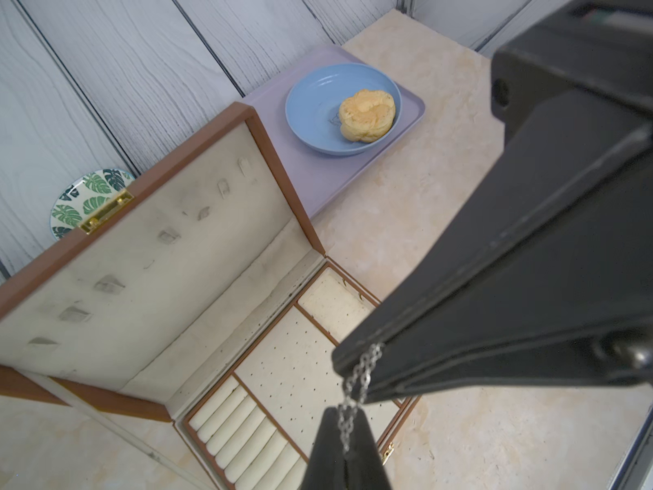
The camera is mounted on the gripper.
**Question:** Quick one: depth of the spot at pixel (240, 391) (cm)?
**Answer:** 26.9 cm

**Question:** The blue plate located at (316, 105): how much farther than the pastry located at (367, 114) (cm)?
**Answer:** 7.3 cm

**Question:** The spot at pixel (183, 201) closer than the spot at pixel (78, 90)? True or false?
**Answer:** True

**Question:** From where this photo was taken, how far away is the spot at pixel (319, 139) (cm)?
**Answer:** 47.5 cm

**Question:** Estimate the camera's range to the spot at pixel (117, 266). (Unit: cm)
**Answer:** 19.9 cm

**Question:** Is distance camera to the spot at pixel (80, 321) smaller than 9 cm? True or false?
**Answer:** False

